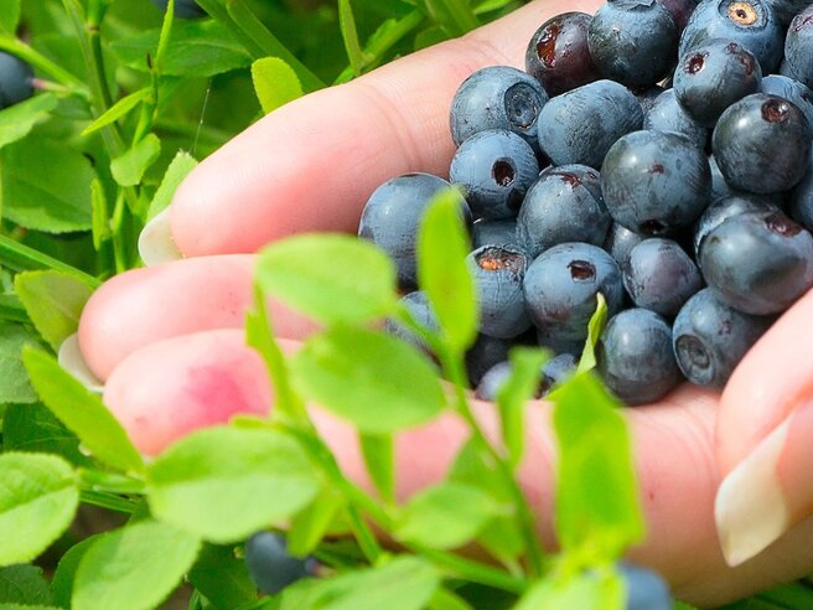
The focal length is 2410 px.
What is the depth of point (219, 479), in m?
0.174
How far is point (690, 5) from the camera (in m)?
0.265
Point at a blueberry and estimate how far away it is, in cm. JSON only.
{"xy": [402, 220], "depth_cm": 23.4}
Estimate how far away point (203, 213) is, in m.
0.228
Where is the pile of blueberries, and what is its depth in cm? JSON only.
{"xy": [747, 106], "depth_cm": 23.5}
